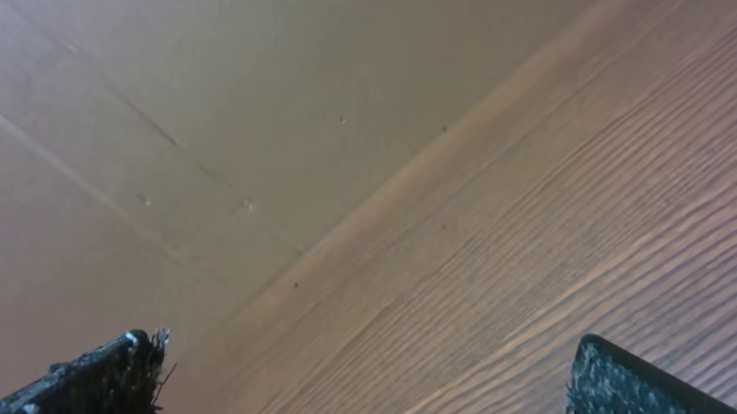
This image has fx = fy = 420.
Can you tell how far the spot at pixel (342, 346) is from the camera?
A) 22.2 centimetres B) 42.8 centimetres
B
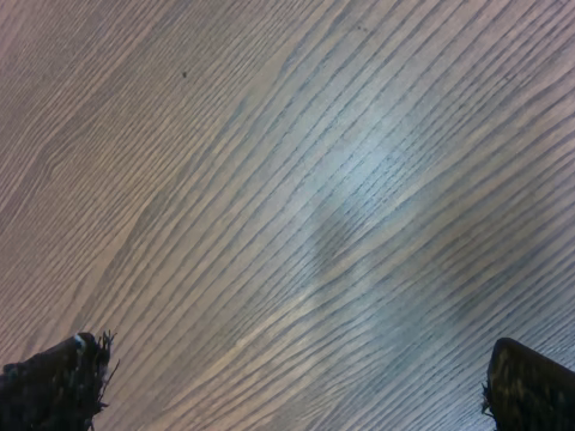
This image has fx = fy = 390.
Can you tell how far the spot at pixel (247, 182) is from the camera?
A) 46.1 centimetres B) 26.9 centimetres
B
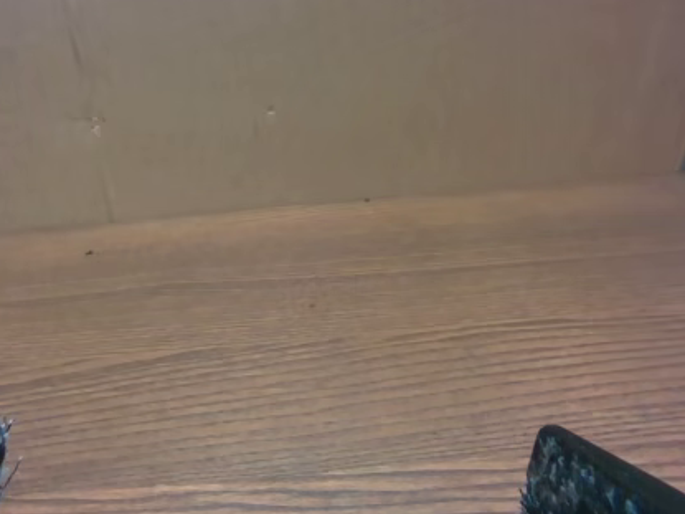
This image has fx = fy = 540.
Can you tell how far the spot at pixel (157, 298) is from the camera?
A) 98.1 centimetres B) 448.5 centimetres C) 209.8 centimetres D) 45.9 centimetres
D
